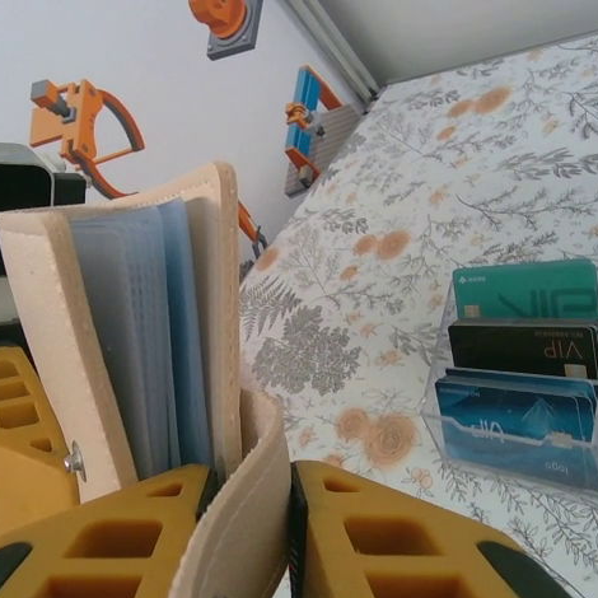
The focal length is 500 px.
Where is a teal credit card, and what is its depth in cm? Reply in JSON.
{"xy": [551, 289], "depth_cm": 29.8}
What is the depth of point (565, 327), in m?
0.277
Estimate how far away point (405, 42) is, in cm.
74.7
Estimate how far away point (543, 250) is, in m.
0.393
